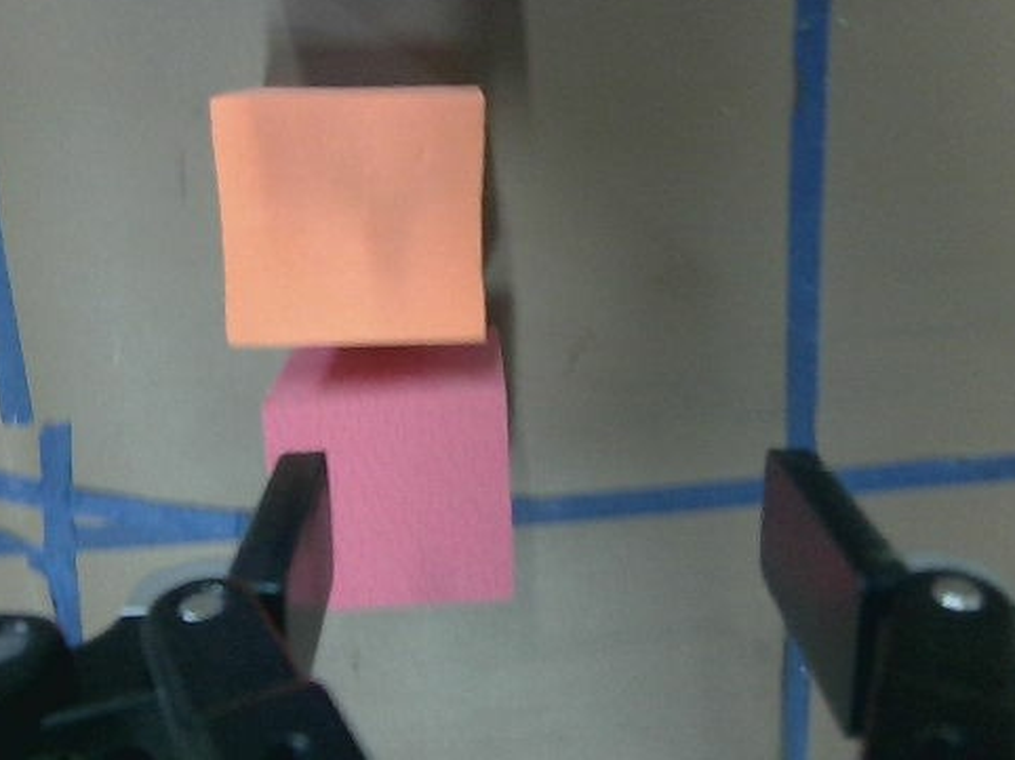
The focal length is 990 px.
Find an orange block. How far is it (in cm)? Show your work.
Pixel: (346, 186)
Opposite edges: (223, 216), (479, 214)
Size in pixels = √((479 − 223)² + (216 − 214)²) = 256 px
Actual size ≈ 5.6 cm
Depth = focal length × actual size / size in pixels = 990 × 5.6 / 256 = 21.7 cm
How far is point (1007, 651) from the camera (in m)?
0.096
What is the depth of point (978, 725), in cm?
7.9
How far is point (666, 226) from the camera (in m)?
0.285
